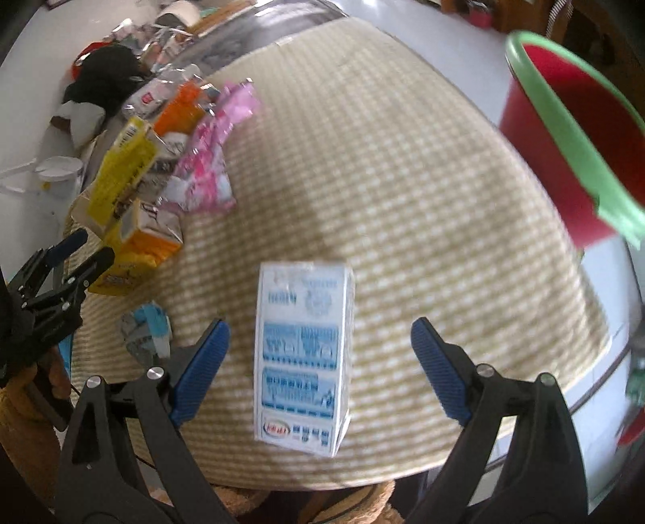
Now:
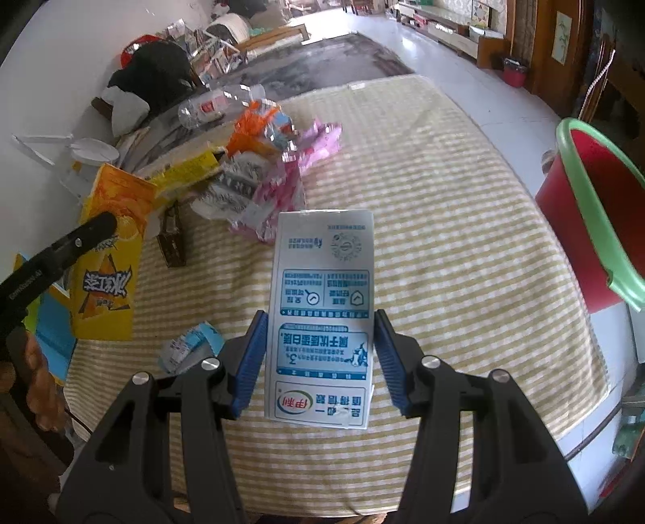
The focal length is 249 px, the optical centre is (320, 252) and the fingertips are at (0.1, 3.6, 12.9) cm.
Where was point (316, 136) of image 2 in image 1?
[228, 97]
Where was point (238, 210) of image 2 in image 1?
[163, 188]
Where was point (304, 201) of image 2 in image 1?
[225, 164]
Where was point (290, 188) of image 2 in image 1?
[210, 155]
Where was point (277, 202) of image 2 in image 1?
[197, 170]
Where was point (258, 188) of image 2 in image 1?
[179, 162]
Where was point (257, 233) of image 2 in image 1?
[180, 205]
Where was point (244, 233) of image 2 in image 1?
[169, 209]
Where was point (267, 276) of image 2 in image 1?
[198, 246]
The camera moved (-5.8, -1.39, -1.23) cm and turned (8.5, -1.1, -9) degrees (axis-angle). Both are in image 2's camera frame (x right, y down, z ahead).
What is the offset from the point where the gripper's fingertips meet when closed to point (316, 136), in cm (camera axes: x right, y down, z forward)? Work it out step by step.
Match in image 1: (228, 97)
Lens distortion: too large to triangulate
Estimated depth ≈ 22.3 cm
Right of the camera ≈ -0.4 cm
Down from the camera ≈ -11.3 cm
Offset = (right, down, depth) − fingertips = (-0.4, -11.3, 22.3) − (0.1, 3.6, 12.9) = (-0.5, -14.9, 9.4) cm
Would the fingertips close on that exact spot? no
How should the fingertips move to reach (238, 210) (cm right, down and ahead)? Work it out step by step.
Match in image 1: (163, 188)
Lens distortion: too large to triangulate
Estimated depth ≈ 23.8 cm
Right of the camera ≈ -8.3 cm
Down from the camera ≈ -4.3 cm
Offset = (right, down, depth) − fingertips = (-8.3, -4.3, 23.8) − (0.1, 3.6, 12.9) = (-8.4, -7.9, 10.9) cm
Would the fingertips close on that exact spot? no
